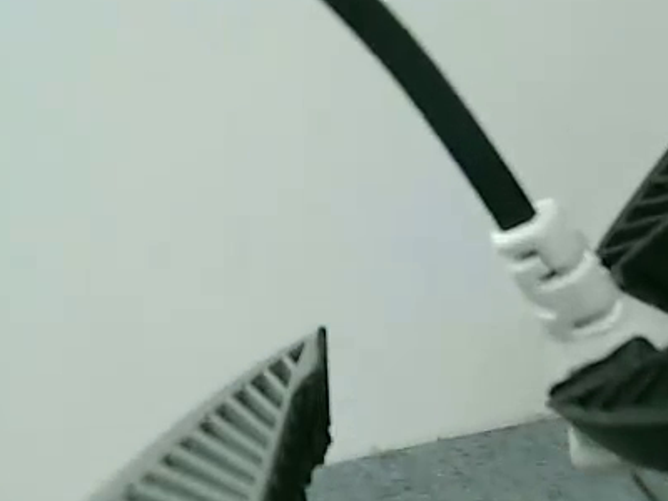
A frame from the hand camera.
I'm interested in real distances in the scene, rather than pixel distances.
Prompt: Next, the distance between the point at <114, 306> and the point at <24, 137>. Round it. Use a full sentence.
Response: The point at <114, 306> and the point at <24, 137> are 11 cm apart.

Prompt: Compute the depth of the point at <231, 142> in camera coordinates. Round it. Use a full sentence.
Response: Measured from the camera, the point at <231, 142> is 46 cm away.

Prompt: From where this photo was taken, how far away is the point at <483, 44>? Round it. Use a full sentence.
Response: The camera is separated from the point at <483, 44> by 46 cm.

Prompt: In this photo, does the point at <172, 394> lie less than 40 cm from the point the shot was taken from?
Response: No

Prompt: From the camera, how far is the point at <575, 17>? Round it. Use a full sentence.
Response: The depth at the point at <575, 17> is 46 cm.

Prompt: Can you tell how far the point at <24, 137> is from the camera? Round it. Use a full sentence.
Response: Relative to the camera, the point at <24, 137> sits at a depth of 45 cm.

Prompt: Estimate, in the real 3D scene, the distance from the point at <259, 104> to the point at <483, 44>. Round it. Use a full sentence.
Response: The straight-line distance between the point at <259, 104> and the point at <483, 44> is 14 cm.

